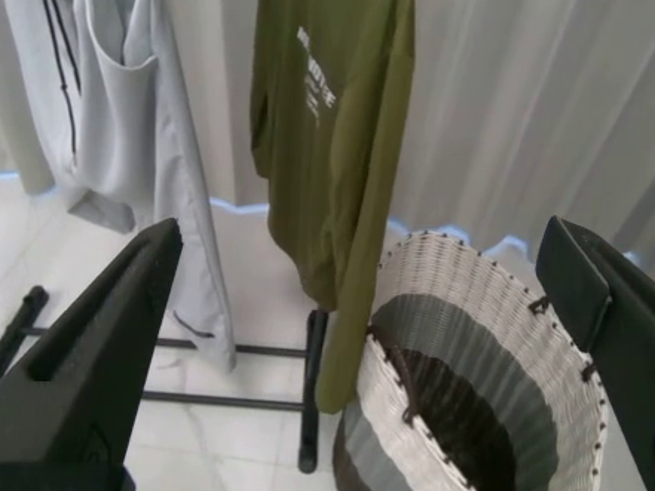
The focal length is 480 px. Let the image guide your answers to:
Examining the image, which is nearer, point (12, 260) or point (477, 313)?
point (477, 313)

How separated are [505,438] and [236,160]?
40.82 inches

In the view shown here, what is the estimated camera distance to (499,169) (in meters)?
1.401

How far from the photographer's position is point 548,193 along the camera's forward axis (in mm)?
1455

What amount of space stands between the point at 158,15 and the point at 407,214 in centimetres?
122.2

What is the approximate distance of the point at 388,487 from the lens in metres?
0.765

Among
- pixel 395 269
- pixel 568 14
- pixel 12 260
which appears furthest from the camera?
pixel 12 260

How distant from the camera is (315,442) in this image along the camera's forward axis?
1040 mm

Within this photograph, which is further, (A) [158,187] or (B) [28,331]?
(B) [28,331]

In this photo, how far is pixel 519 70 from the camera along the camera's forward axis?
1.206 meters

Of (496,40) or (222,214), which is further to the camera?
(222,214)

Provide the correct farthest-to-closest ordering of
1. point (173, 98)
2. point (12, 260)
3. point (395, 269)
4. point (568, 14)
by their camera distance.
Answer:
point (12, 260) → point (568, 14) → point (395, 269) → point (173, 98)

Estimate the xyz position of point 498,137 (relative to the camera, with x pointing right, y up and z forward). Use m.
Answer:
(0.481, 0.306, 1.344)

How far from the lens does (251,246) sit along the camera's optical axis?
150.0 centimetres

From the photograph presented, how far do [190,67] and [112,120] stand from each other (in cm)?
80.7

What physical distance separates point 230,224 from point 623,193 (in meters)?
1.220

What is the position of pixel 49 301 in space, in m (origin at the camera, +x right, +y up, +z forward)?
(-0.735, -0.149, 1.256)

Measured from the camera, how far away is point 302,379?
3.850 feet

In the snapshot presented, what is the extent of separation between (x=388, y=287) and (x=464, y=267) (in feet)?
0.516

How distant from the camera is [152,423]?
105.5 centimetres

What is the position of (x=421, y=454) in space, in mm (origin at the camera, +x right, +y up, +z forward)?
(123, -274, 625)

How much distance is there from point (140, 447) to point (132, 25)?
0.873 m

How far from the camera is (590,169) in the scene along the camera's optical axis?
1.385m
